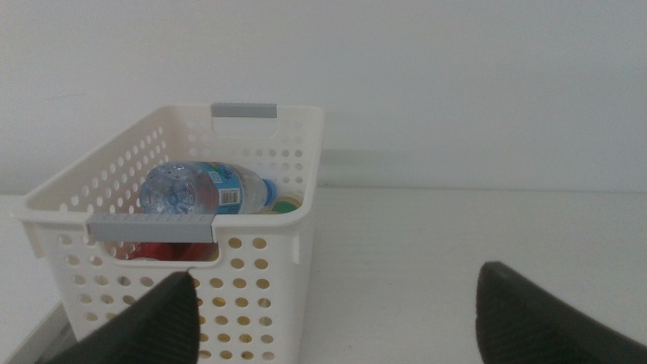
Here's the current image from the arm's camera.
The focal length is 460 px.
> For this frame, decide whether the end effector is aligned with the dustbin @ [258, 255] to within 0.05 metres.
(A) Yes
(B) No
(B)
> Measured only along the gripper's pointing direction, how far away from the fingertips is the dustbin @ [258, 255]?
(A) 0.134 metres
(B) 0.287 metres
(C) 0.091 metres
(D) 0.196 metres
(A)
